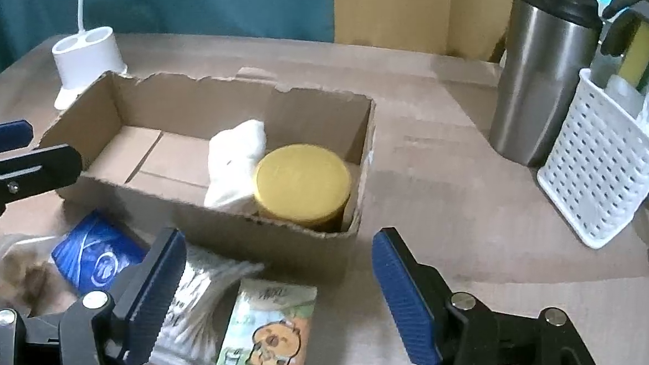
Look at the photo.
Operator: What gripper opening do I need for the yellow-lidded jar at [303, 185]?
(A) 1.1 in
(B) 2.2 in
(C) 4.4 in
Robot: (B) 2.2 in
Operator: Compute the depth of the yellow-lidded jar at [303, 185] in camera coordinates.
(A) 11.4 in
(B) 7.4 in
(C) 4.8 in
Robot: (B) 7.4 in
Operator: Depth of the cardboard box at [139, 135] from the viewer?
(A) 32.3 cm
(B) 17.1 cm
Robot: (A) 32.3 cm
